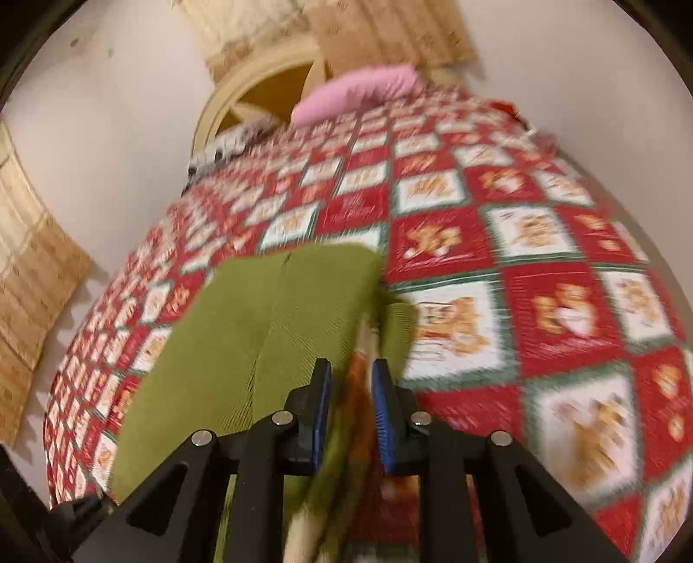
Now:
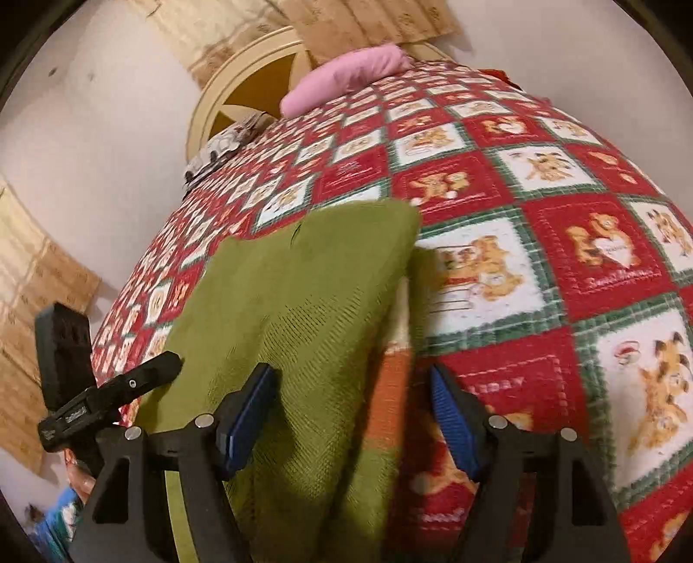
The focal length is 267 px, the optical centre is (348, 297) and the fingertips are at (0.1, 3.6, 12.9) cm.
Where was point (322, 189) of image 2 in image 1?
[326, 221]
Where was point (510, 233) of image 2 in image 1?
[486, 296]
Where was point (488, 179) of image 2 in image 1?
[477, 240]
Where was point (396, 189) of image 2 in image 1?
[394, 236]
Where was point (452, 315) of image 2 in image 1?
[425, 363]
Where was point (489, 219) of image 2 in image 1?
[470, 281]
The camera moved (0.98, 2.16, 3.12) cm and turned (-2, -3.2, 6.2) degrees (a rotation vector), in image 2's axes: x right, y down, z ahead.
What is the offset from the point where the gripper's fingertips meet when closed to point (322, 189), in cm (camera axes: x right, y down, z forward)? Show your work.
Match in image 1: (326, 221)
Lens distortion: too large to triangulate
Estimated depth ≈ 28.7 cm
Right of the camera ≈ -3.0 cm
Down from the camera ≈ -12.3 cm
From the fingertips = (right, down, depth) - fingertips = (-3.0, -12.3, 28.7) - (0.1, 3.6, 12.9) = (-3.1, -15.9, 15.8) cm
Between the fingers? no
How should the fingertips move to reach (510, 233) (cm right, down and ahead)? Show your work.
Match in image 1: (486, 296)
Lens distortion: too large to triangulate
Estimated depth ≈ 13.6 cm
Right of the camera ≈ 9.8 cm
Down from the camera ≈ -3.9 cm
From the fingertips = (right, down, depth) - fingertips = (9.8, -3.9, 13.6) - (0.1, 3.6, 12.9) = (9.7, -7.5, 0.7) cm
Between the fingers? no
